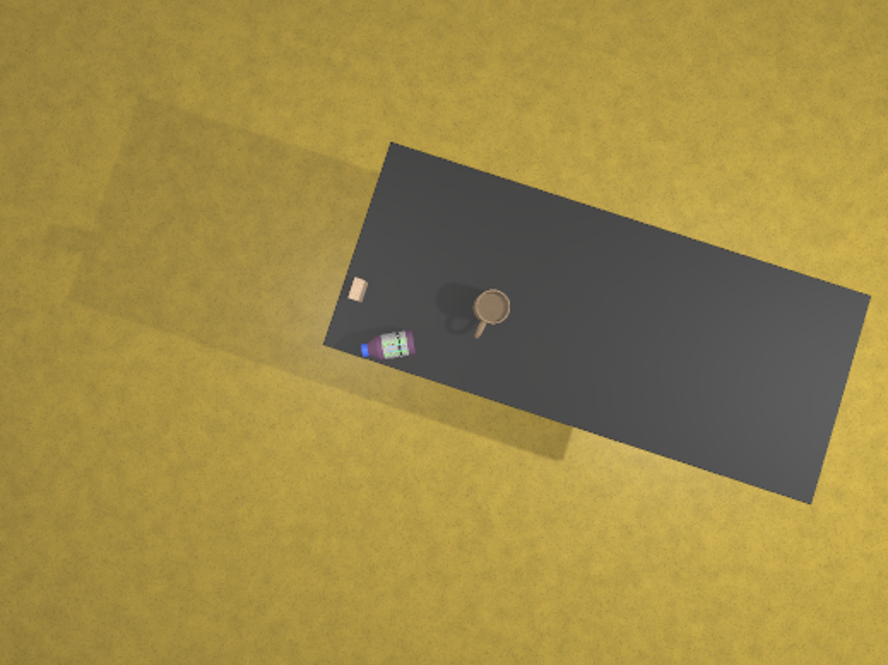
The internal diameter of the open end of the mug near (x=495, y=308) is 6.9 centimeters.
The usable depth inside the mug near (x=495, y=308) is 6.0 centimeters.
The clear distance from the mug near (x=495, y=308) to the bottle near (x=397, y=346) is 13.9 centimeters.
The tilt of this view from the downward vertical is 3°.
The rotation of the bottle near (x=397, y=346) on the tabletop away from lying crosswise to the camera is 10°.
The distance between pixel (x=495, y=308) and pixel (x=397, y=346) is 24.7 centimeters.
